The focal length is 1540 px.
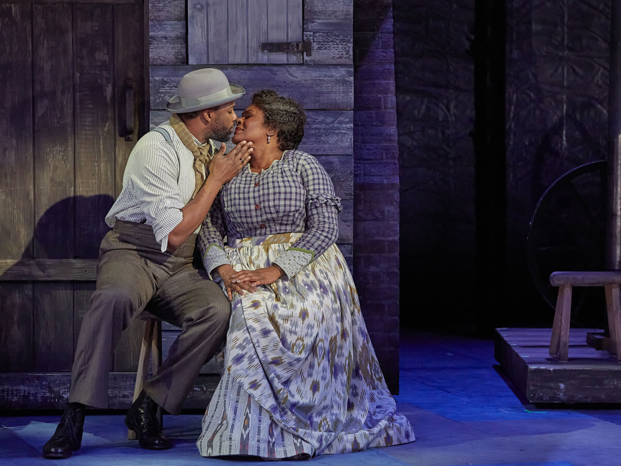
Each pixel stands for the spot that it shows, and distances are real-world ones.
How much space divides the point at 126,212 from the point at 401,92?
286 inches

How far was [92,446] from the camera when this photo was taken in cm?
587

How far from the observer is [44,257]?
7285mm

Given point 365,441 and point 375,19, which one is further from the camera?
point 375,19

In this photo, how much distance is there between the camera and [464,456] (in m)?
5.52

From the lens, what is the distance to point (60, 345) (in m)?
7.34

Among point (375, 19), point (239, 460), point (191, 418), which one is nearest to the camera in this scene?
point (239, 460)

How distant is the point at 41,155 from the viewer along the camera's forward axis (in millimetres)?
7277

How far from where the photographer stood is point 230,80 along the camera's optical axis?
712 cm

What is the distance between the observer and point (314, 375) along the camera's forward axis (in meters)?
5.78

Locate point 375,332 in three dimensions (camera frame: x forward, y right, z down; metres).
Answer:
(8.17, 0.35, 0.53)

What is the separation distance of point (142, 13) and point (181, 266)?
1.53m

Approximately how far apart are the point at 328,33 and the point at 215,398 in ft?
6.94

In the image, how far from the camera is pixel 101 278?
5861 mm

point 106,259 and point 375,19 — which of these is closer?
point 106,259

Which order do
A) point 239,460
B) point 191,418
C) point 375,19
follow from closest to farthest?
point 239,460 → point 191,418 → point 375,19

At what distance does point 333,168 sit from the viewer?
283 inches

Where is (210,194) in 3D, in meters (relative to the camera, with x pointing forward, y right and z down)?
(5.94, -0.38, -0.15)

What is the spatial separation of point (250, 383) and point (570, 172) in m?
5.24

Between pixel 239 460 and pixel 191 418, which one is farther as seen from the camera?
pixel 191 418

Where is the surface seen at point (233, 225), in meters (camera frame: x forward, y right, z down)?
(6.33, -0.32, -0.03)

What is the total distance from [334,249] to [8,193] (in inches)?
68.3

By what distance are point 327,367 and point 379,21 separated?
307 centimetres
